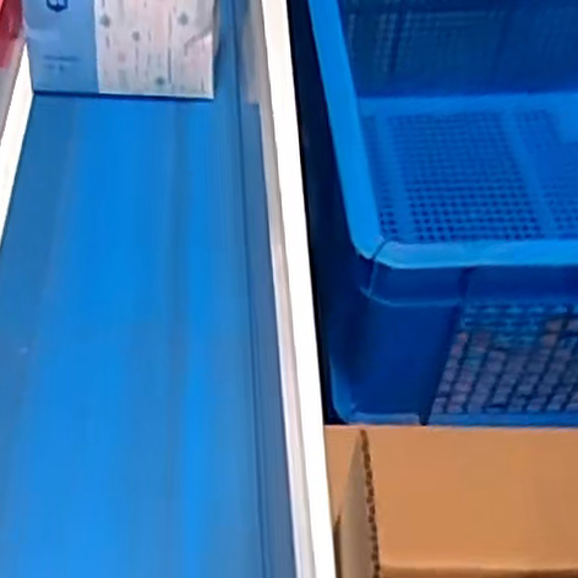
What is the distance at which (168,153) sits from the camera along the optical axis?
61.7cm

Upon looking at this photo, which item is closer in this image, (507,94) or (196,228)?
(196,228)

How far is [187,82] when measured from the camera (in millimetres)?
581

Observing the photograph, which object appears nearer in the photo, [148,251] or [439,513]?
[439,513]

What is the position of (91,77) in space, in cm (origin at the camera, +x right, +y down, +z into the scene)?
(-12.4, -13.2, 57.5)

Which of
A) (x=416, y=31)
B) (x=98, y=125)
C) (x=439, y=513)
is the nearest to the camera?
(x=439, y=513)

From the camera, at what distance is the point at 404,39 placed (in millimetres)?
1320

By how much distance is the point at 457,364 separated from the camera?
66.8 cm

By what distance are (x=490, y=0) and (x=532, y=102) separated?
0.533ft

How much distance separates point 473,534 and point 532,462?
0.246ft

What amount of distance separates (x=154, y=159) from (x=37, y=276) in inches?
4.60

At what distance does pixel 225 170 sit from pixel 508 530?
0.291m

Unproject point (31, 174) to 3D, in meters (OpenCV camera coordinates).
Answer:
(-0.170, -0.076, 0.601)

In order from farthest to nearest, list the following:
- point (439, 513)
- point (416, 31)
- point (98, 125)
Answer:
point (416, 31)
point (98, 125)
point (439, 513)

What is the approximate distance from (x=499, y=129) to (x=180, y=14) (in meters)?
0.865

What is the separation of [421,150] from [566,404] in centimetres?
66.0

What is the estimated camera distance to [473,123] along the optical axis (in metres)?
1.344

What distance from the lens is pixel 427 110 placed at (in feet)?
4.502

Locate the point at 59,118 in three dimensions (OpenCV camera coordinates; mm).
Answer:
(-148, -110, 589)

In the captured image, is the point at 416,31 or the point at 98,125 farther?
the point at 416,31

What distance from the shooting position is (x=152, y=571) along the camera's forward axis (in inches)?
25.86

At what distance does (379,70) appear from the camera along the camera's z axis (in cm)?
134.1

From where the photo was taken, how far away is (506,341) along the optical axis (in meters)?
0.652
